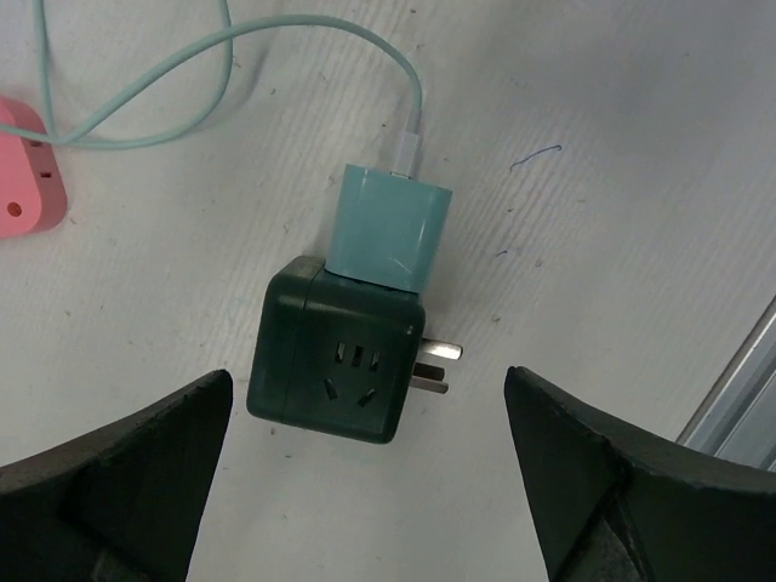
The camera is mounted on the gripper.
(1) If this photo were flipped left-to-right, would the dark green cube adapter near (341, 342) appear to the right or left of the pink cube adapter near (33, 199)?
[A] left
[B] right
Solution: A
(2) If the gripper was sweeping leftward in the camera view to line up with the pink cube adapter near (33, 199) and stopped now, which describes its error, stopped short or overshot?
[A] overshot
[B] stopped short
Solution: B
